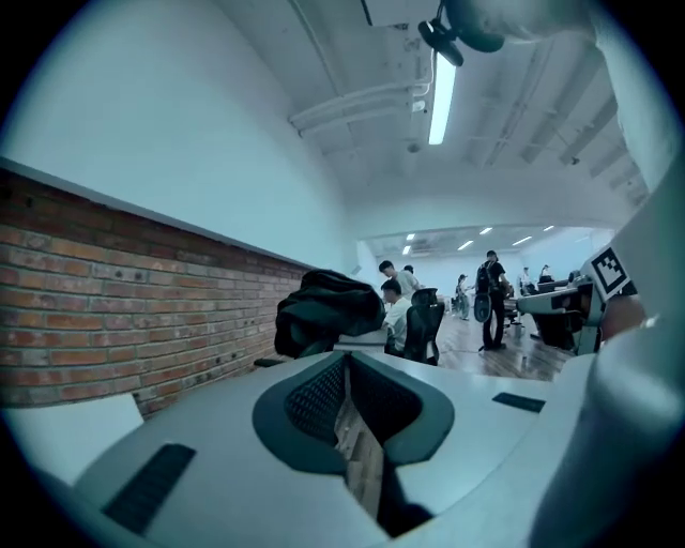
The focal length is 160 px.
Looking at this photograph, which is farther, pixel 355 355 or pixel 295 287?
pixel 295 287

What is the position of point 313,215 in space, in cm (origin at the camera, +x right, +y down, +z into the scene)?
(-32.7, -59.9, 164.0)

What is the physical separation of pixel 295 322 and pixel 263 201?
885 millimetres

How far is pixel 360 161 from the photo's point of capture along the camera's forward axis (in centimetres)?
217.5

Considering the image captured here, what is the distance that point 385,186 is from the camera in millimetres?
2760

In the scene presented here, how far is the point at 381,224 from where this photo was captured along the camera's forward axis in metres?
2.783

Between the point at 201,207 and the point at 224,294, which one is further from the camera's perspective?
the point at 224,294

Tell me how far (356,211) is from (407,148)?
1.420 meters

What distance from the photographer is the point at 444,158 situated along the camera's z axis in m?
2.275

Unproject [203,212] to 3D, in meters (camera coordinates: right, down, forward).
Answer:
(-0.627, -0.267, 0.563)

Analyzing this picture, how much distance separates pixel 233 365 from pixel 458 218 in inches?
138.26

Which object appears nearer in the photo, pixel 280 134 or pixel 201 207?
pixel 201 207

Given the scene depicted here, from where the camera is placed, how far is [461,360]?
185.6 cm

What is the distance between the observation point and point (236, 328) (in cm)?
81.1

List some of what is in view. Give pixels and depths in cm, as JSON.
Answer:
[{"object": "clothing", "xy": [326, 310], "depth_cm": 44.6}]

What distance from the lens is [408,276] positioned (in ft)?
7.201

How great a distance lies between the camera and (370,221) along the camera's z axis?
2.829 meters

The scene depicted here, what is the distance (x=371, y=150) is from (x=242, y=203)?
215.9cm
